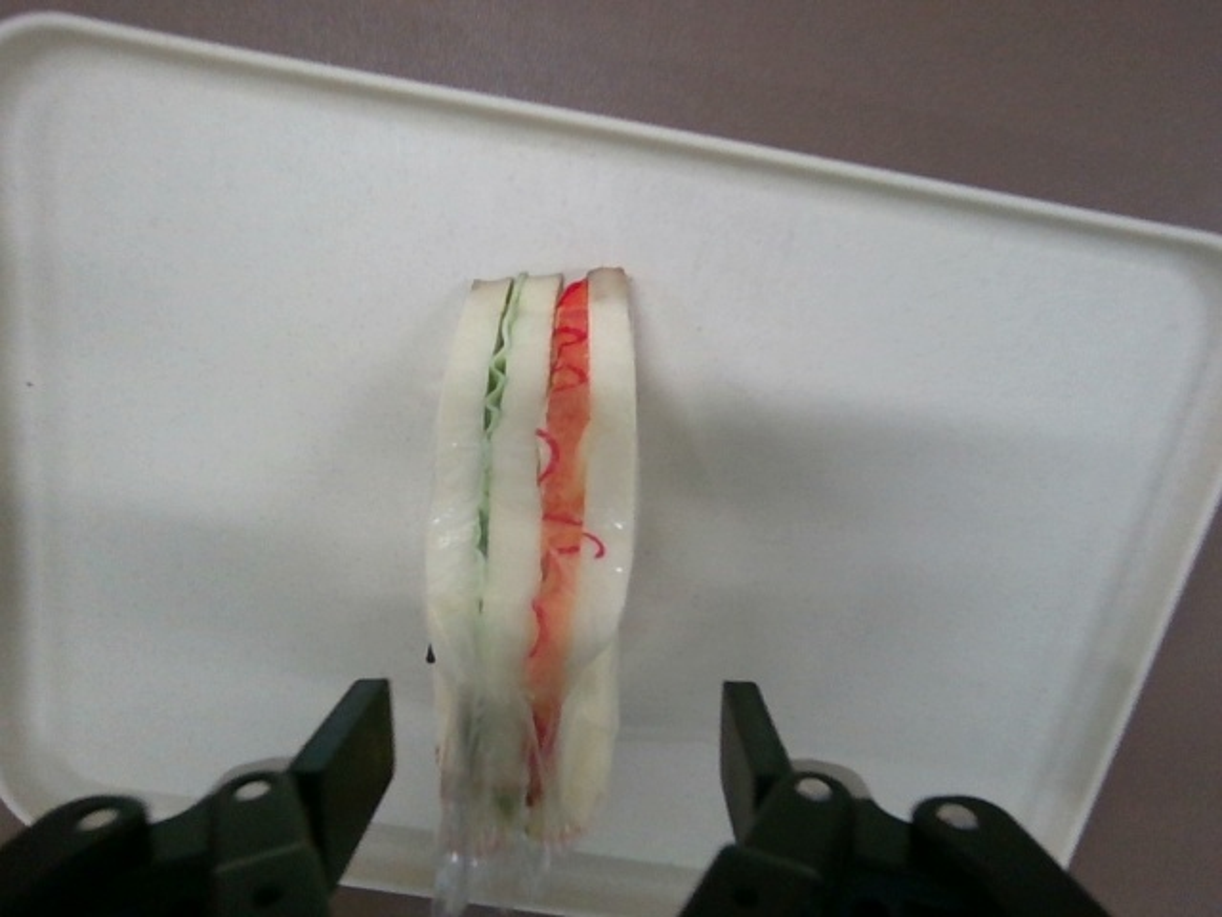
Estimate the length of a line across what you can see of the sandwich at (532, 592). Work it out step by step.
True size ≈ 4.6 cm
Opposite edges: (426, 592), (627, 592)
Apparent size = 627 - 426 = 201 px
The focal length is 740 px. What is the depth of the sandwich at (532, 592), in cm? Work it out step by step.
Distance = focal length · true size / apparent size = 740 · 4.6 / 201 = 16.9 cm
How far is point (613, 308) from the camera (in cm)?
19.9
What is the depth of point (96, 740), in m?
0.261
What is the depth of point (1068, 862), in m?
0.273
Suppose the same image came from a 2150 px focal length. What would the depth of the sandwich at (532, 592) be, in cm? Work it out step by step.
Distance = focal length · true size / apparent size = 2150 · 4.6 / 201 = 49.2 cm
